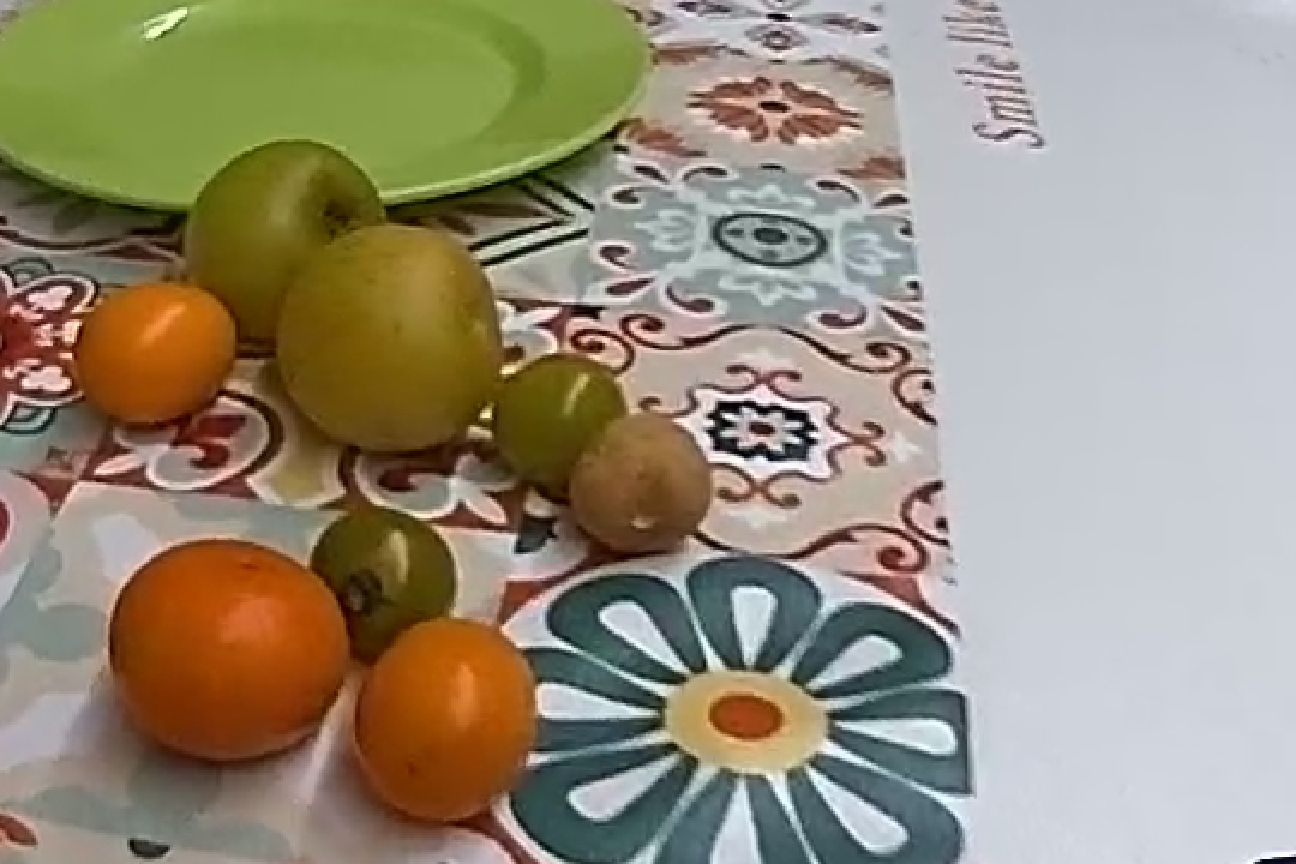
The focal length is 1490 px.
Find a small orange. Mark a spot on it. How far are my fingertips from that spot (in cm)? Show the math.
Where the fingertips would meet: pixel (606, 835), depth: about 12.9 cm
Small orange: pixel (217, 642), depth: about 24.3 cm
Forward = object depth - fingertip depth = 24.3 - 12.9 = 11.4 cm
Right of the fingertips: about -6.5 cm
Down from the fingertips: about 0.0 cm
Distance = sqrt(forward^2 + right^2 + down^2) = sqrt(11.4^2 + (-6.5)^2 + 0.0^2) = 13.1 cm
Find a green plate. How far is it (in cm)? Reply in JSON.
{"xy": [457, 68], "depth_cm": 49.9}
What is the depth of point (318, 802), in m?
0.255
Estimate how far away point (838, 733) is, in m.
0.273
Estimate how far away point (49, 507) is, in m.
0.313
